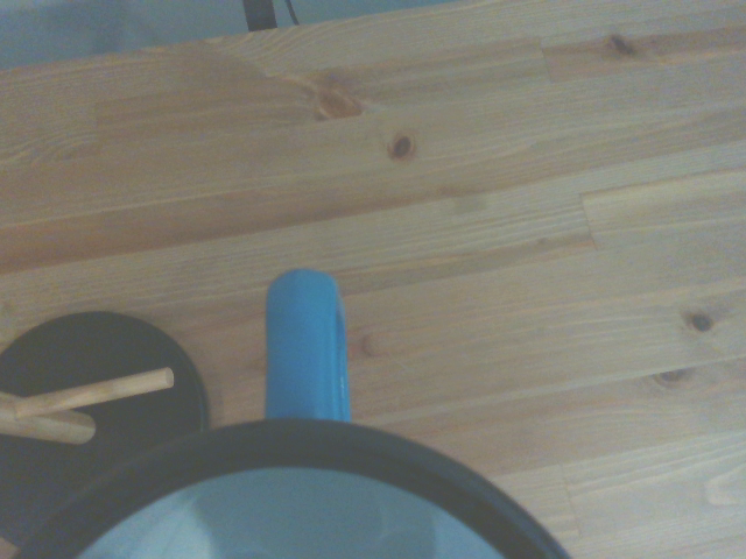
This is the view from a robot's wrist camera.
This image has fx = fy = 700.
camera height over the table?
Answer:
48.0cm.
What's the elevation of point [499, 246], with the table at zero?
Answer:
0.0cm.
